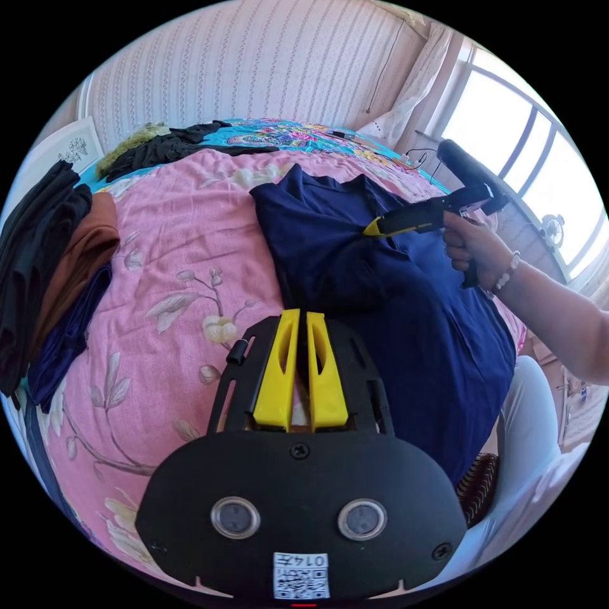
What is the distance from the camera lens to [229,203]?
0.774 ft

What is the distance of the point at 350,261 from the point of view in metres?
0.210

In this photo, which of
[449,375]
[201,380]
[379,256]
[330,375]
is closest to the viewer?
[330,375]

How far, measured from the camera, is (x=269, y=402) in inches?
2.58

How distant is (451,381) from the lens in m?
0.169

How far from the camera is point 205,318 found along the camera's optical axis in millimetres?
150

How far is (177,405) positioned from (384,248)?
31.1 cm

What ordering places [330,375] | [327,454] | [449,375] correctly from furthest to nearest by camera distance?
[449,375] → [330,375] → [327,454]

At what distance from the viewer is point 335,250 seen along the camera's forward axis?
215mm

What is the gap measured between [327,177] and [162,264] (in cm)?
34.4

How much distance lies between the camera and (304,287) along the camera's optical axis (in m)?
0.183

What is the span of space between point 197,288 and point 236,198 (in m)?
0.179

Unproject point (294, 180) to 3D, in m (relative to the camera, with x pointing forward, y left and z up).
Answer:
(0.264, 0.022, 0.228)

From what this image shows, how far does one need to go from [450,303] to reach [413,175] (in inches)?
39.74

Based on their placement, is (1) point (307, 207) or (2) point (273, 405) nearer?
(2) point (273, 405)

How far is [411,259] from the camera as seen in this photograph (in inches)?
9.99

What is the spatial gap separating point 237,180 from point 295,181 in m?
0.118

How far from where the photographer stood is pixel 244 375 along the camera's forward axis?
75mm

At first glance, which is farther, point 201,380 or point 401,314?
point 401,314

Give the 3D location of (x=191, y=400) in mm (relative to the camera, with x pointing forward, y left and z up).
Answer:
(116, 93, -72)

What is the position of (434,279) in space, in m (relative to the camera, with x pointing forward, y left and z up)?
(0.245, -0.209, 0.051)

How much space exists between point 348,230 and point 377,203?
16.6 centimetres
